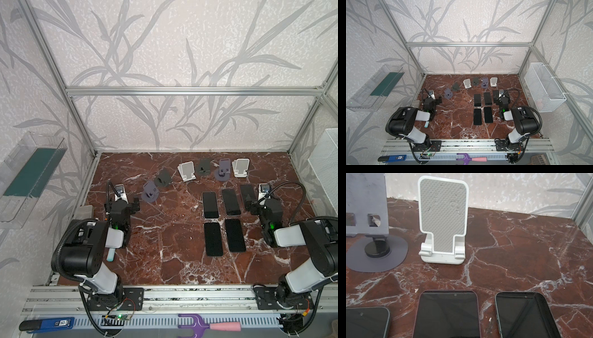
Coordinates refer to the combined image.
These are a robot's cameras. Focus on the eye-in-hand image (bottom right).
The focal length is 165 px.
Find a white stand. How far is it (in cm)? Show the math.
Location: (442, 220)
Opposite edges: (419, 219), (467, 220)
Size in pixels = sqrt((467 - 419)**2 + (220 - 219)**2) = 48 px
Real size ~ 6.6 cm
Depth = focal length * real size / size in pixels = 165 * 6.6 / 48 = 22.7 cm
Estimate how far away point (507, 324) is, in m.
0.192
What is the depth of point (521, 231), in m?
0.352
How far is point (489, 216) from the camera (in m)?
0.377
